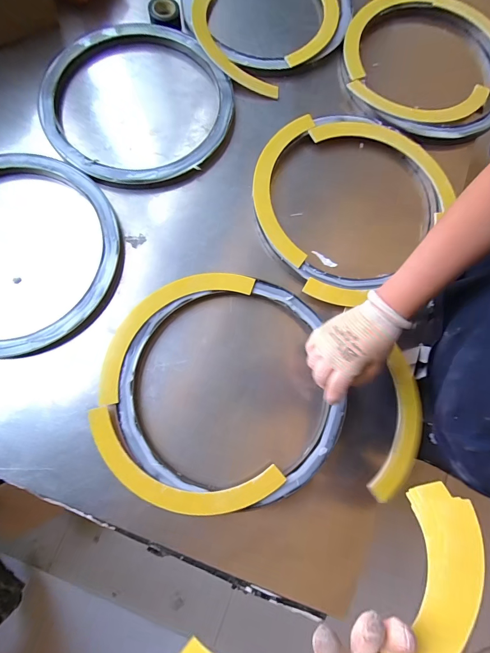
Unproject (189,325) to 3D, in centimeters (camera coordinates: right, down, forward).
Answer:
(-8.6, -0.1, 50.5)

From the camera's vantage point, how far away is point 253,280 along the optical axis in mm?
515

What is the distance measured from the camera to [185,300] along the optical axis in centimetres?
50.7

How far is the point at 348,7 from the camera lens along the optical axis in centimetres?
68.0

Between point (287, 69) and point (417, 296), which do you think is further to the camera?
point (287, 69)

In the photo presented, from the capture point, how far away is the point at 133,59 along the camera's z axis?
631 millimetres

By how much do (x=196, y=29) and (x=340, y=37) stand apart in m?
0.292

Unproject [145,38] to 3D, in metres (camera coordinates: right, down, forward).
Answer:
(-0.195, -0.564, 0.636)

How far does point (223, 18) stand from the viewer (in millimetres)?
676

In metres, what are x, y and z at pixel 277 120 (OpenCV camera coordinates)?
(0.062, -0.396, 0.624)

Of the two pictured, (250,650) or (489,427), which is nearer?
(489,427)

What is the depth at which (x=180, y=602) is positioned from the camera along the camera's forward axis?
1.074 meters

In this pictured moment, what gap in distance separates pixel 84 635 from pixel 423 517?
1.348 metres

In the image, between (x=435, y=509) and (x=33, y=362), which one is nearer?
(x=435, y=509)

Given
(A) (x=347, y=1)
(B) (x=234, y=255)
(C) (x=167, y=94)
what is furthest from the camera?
(A) (x=347, y=1)

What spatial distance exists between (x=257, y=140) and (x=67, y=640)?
1.576 meters

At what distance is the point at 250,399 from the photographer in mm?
501

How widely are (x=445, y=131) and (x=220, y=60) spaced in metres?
0.441

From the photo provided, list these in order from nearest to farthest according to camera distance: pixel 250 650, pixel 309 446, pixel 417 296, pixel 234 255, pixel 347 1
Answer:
pixel 417 296
pixel 309 446
pixel 234 255
pixel 347 1
pixel 250 650

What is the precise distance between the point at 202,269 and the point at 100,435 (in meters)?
0.292

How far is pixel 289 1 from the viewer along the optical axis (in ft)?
2.303

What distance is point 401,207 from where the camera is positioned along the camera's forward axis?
0.582 meters

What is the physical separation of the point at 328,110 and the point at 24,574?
5.190 feet
